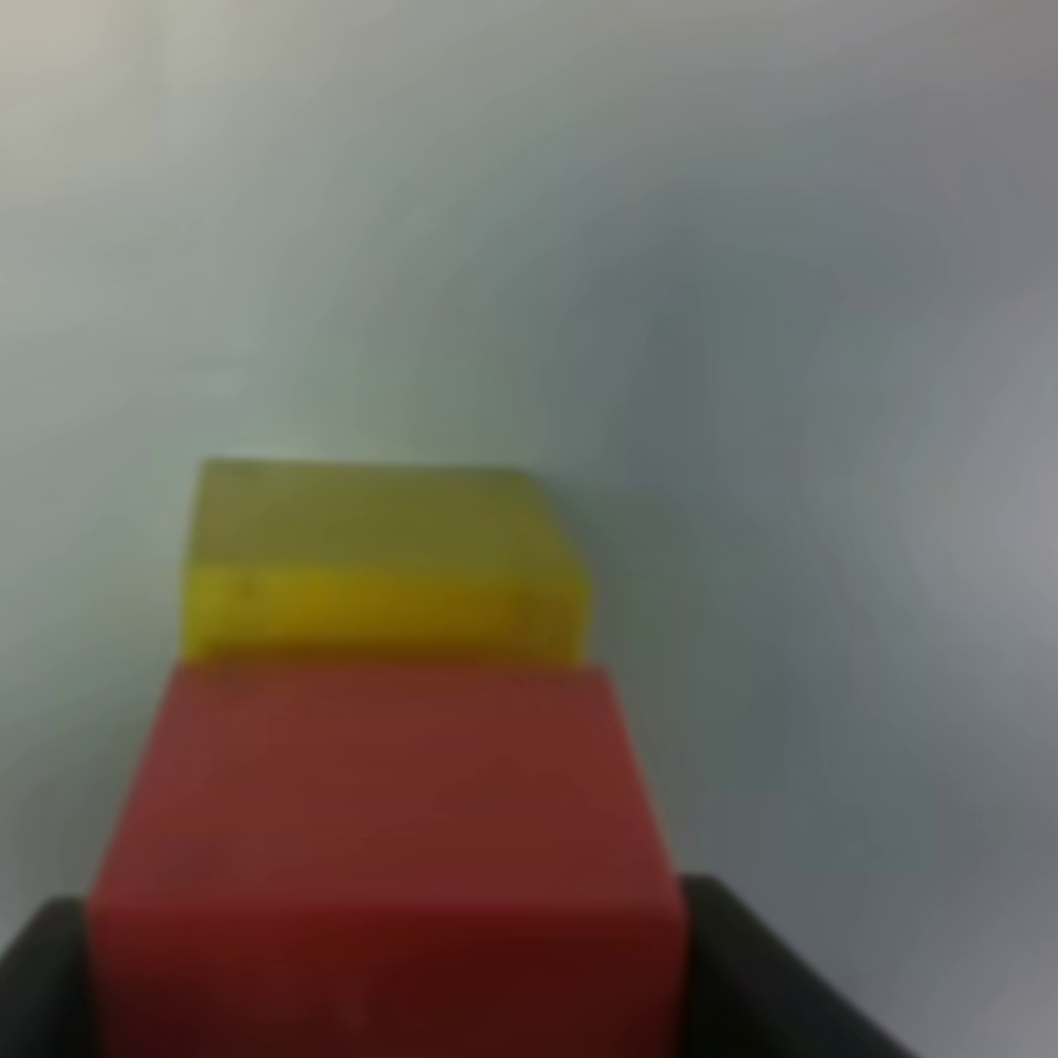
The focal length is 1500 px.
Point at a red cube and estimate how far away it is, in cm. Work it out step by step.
Position in the image: (390, 910)
Endpoints: (90, 926), (685, 926)
Span in pixels = 685 - 90 = 595 px
Real span ≈ 4.3 cm
Distance from the camera = focal length * real span / span in pixels = 1500 * 4.3 / 595 = 10.8 cm
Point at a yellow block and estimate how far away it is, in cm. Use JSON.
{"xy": [405, 563], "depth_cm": 15.6}
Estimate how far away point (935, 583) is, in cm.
19.0
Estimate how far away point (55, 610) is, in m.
0.18
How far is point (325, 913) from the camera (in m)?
0.11
